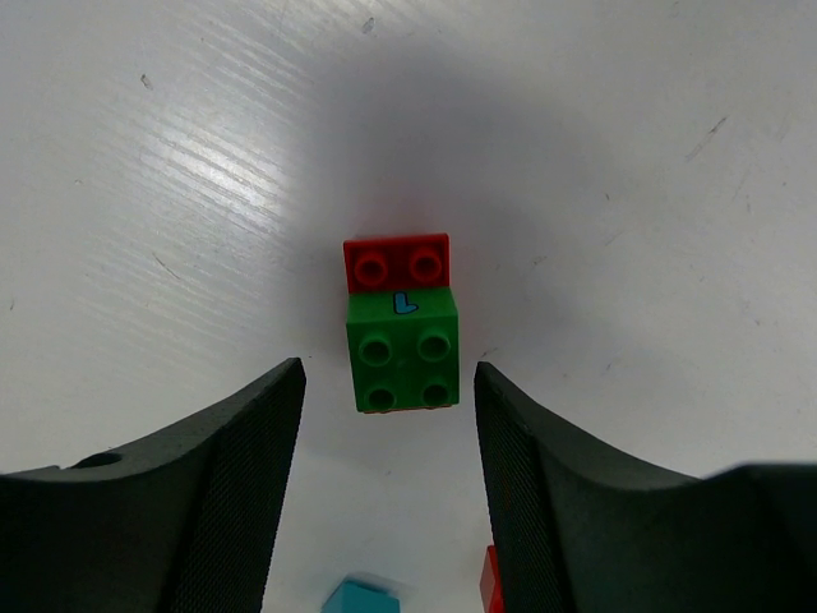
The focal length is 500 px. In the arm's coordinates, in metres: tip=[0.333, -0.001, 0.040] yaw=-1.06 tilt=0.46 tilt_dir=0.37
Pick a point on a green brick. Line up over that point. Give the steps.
Green brick: at (402, 348)
Spot straight below the gripper: (386, 369)
Gap right in the picture ≈ 0.005 m
Gap up in the picture ≈ 0.010 m
Picture right, in the arm's axes = (cos(yaw), sin(yaw)) = (cos(-1.06), sin(-1.06)) = (0.489, -0.872)
Picture up, in the arm's axes = (-sin(yaw), cos(yaw)) = (0.872, 0.489)
Move = gap right × picture right + gap up × picture up = 0.005 × (0.489, -0.872) + 0.010 × (0.872, 0.489) = (0.011, 0.001) m
New position = tip + move = (0.333, -0.001) + (0.011, 0.001) = (0.344, 0.000) m
Distance to move = √(0.011² + 0.001²) = 0.011 m
Already lined up (within 0.02 m)? 0.011 < 0.02, so yes
